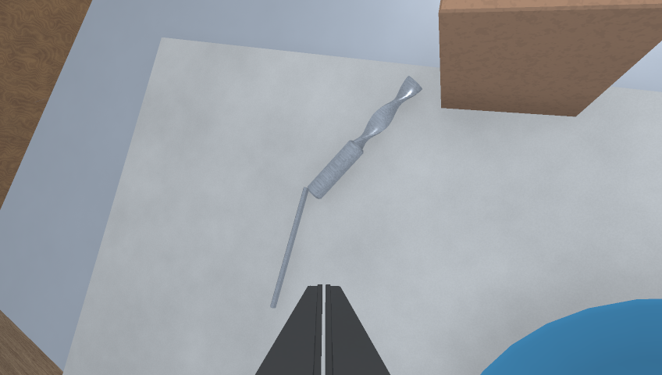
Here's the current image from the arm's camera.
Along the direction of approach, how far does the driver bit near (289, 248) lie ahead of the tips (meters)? About 0.11m.
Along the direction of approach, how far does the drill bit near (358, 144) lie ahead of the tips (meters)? About 0.12m.
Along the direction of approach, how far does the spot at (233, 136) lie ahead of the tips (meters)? About 0.16m.
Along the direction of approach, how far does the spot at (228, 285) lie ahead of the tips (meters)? About 0.12m.
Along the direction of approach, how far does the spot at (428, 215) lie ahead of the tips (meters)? About 0.10m.
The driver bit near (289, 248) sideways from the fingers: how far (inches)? Just about 1in left.
